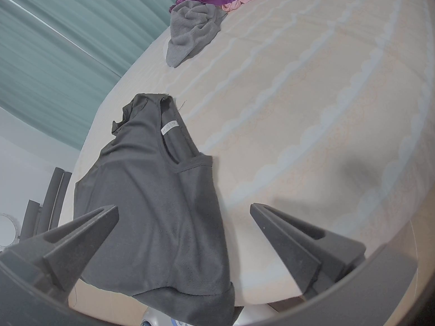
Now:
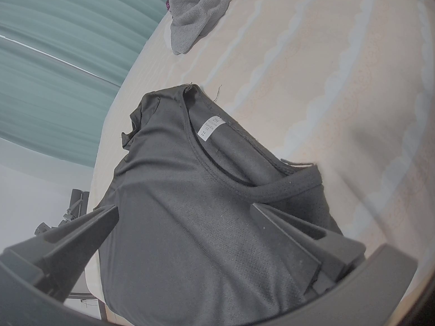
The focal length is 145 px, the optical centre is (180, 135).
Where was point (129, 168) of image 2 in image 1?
[113, 150]
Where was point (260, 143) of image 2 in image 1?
[193, 142]
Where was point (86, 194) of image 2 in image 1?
[68, 173]
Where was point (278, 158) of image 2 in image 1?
[199, 152]
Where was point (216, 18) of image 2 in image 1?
[202, 45]
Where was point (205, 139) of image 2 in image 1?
[163, 134]
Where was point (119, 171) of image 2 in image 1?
[105, 152]
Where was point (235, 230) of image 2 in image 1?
[167, 191]
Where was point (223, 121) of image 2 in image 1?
[177, 125]
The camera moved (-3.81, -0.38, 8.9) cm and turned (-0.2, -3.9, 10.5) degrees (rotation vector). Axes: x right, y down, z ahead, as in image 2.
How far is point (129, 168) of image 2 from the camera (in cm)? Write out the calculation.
In image 1: (113, 150)
Lens distortion: small
Corrected for the turn = (113, 150) rotated by (0.2, 3.9, -10.5) degrees = (128, 160)
Parallax in y = 160 - 168 = -8 px, too small to triangulate
Depth ~ 32.7 cm
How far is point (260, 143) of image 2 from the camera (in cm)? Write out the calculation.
In image 1: (193, 142)
Lens distortion: too large to triangulate
Depth ~ 12.3 cm
